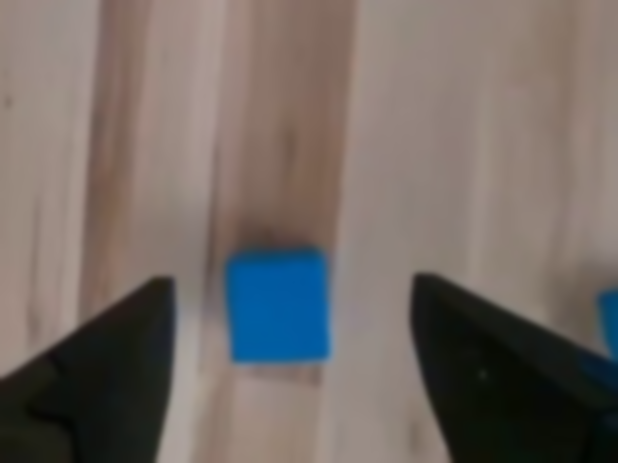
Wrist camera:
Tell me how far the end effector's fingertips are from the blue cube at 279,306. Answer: approx. 6.6 centimetres
